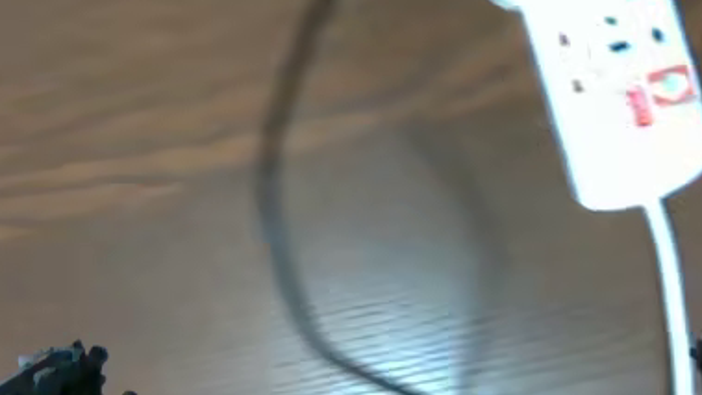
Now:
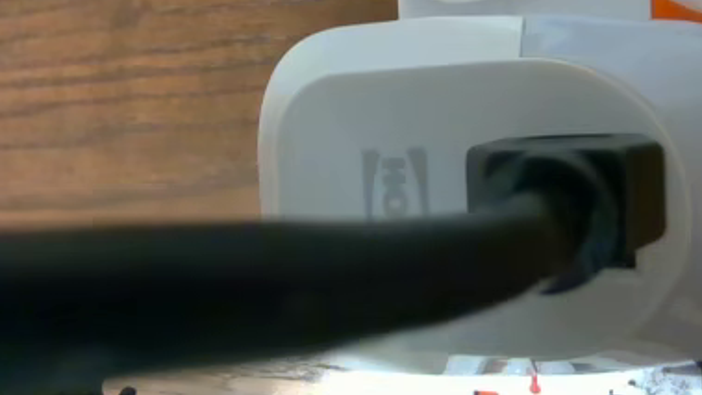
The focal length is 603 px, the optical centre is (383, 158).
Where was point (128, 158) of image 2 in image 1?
[349, 19]
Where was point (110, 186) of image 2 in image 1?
[340, 37]
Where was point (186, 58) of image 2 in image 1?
out of view
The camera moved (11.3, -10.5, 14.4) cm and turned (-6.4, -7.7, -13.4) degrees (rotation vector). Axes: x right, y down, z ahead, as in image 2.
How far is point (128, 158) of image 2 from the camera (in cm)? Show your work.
In image 1: (349, 19)
Lens distortion: small
With the camera's turn undone = (349, 19) rotated by (6.4, 7.7, 13.4) degrees = (472, -49)
Disparity in x = 472 - 128 = 344 px
Pixels from centre = 472 - 383 = 89 px
Depth = (focal length * move right - pixels from centre * move ahead) / disparity = (603 * 11.3 - 89 * 14.4) / 344 = (6813.9 - 1281.6) / 344 = 5532.3 / 344 = 16.1 cm
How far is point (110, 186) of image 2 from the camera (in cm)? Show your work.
In image 1: (340, 37)
Lens distortion: small
With the camera's turn undone = (340, 37) rotated by (6.4, 7.7, 13.4) degrees = (459, -32)
Disparity in x = 459 - 110 = 349 px
Pixels from centre = 459 - 383 = 76 px
Depth = (focal length * move right - pixels from centre * move ahead) / disparity = (603 * 11.3 - 76 * 14.4) / 349 = (6813.9 - 1094.4) / 349 = 5719.5 / 349 = 16.4 cm
